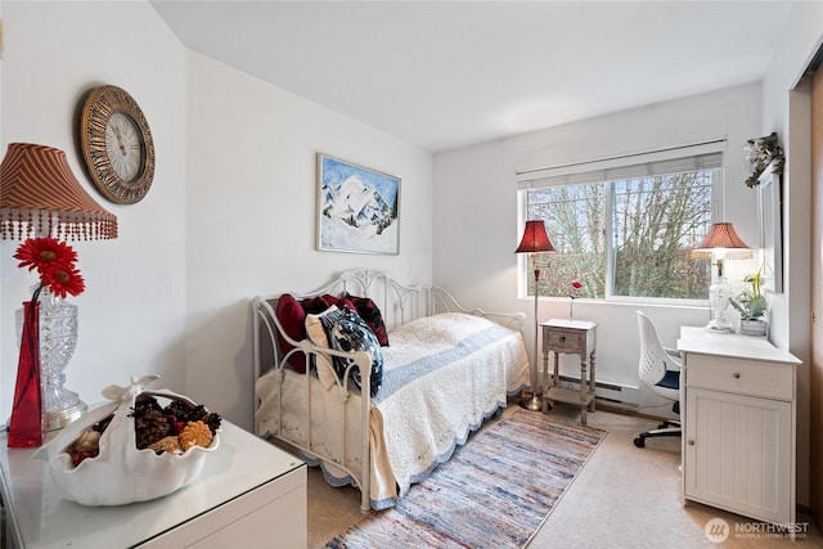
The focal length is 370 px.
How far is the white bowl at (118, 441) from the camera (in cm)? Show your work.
Opposite edges: (73, 502), (188, 397)
Actual size ≈ 33.2 cm
Size in the image = √((188 − 73)² + (502 − 397)²) = 156 px
Depth = focal length × actual size / size in the image = 370 × 33.2 / 156 = 78.7 cm
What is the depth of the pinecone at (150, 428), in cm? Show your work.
Opposite edges: (146, 407), (146, 448)
Actual size ≈ 9.5 cm
Size in the image = 448 − 407 = 41 px
Depth = focal length × actual size / size in the image = 370 × 9.5 / 41 = 85.7 cm
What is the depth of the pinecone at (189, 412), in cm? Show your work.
Opposite edges: (165, 407), (206, 416)
Actual size ≈ 11.2 cm
Size in the image = √((206 − 165)² + (416 − 407)²) = 42 px
Depth = focal length × actual size / size in the image = 370 × 11.2 / 42 = 98.7 cm
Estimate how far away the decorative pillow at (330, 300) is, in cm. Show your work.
Opposite edges: (300, 304), (355, 303)
Actual size ≈ 37.9 cm
Size in the image = √((355 − 300)² + (304 − 303)²) = 55 px
Depth = focal length × actual size / size in the image = 370 × 37.9 / 55 = 255.0 cm
